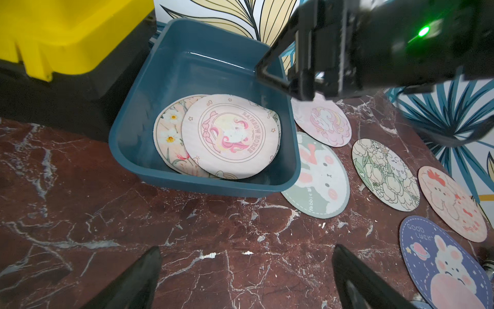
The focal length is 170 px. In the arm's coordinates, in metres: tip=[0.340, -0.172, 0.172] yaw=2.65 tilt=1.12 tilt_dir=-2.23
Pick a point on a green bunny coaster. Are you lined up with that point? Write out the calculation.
Green bunny coaster: pixel (318, 177)
Spot straight below the gripper: (206, 270)
Gap right in the picture ≈ 0.200 m
Gap up in the picture ≈ 0.151 m
Picture right, in the arm's axes = (cos(yaw), sin(yaw)) = (cos(2.65), sin(2.65)) = (-0.882, 0.472)
Picture up, in the arm's axes = (-sin(yaw), cos(yaw)) = (-0.472, -0.882)
Move = gap right × picture right + gap up × picture up = 0.200 × (-0.882, 0.472) + 0.151 × (-0.472, -0.882) = (-0.248, -0.039) m
Target = tip + move = (0.340, -0.172) + (-0.248, -0.039) = (0.092, -0.211) m
Length of the move = √((-0.248)² + (-0.039)²) = 0.251 m
Lined up (within 0.02 m)? 0.251 ≥ 0.02, so no
